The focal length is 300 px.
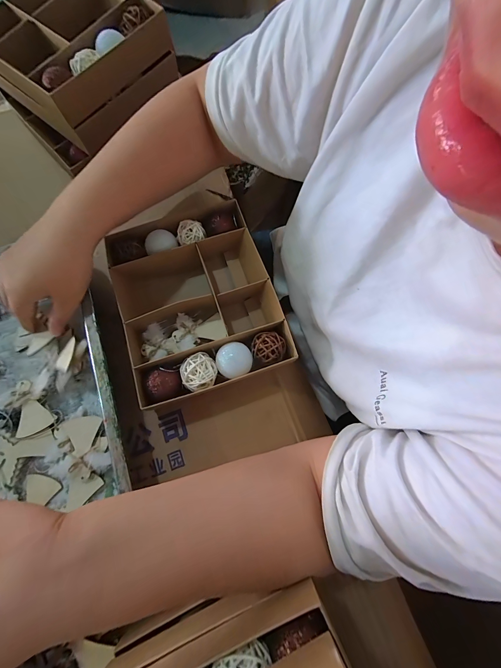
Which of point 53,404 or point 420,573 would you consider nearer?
point 420,573

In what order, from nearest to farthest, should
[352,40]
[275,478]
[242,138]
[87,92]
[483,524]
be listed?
[483,524] < [352,40] < [275,478] < [242,138] < [87,92]

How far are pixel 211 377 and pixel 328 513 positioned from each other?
15.2 cm

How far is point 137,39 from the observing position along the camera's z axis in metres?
0.309

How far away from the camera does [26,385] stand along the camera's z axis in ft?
1.039

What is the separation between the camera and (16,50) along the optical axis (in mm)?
320

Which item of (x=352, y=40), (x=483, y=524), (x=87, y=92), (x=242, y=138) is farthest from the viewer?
(x=87, y=92)

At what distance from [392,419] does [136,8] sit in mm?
485

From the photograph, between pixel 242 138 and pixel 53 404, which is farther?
pixel 53 404

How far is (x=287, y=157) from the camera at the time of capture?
27.8cm

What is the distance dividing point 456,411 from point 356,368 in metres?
0.091

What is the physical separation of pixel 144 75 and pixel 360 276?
0.358m

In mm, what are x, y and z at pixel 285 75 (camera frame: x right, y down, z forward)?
(27, -197, 219)

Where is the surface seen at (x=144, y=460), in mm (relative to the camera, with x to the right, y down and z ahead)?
(-111, 131, 311)

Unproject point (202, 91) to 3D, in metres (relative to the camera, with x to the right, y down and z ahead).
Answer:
(-0.047, -0.237, 0.278)

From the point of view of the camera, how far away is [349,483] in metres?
0.214

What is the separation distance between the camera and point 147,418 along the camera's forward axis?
32.1cm

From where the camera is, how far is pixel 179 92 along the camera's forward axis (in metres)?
0.277

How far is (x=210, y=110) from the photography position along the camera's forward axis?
27.1 cm

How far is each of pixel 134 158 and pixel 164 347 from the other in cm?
19.0

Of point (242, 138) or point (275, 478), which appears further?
point (242, 138)

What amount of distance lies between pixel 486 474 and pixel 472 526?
2.7 cm

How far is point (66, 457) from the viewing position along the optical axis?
295 millimetres
